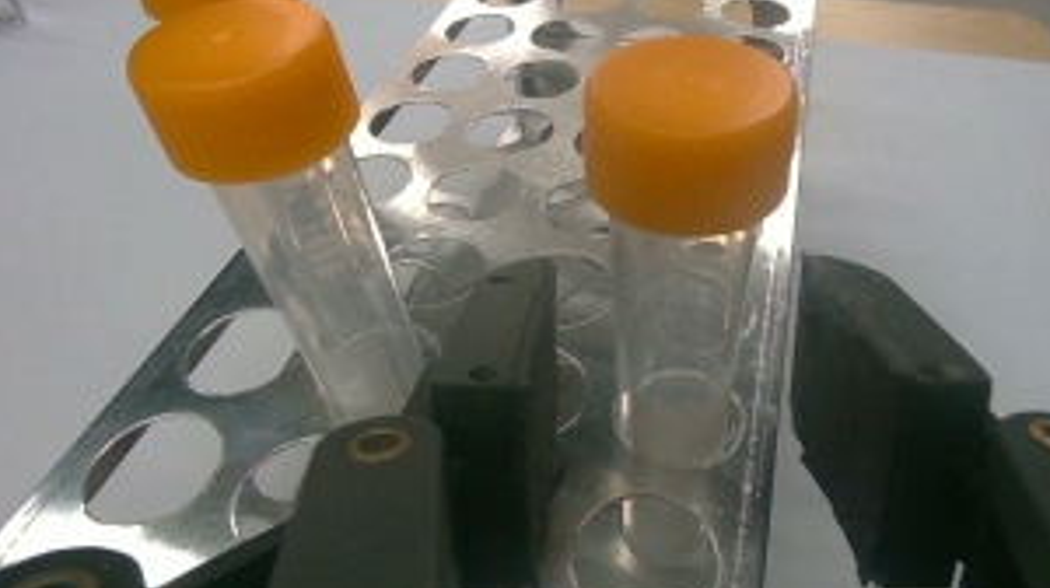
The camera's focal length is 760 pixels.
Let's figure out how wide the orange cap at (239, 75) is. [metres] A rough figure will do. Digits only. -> 0.02
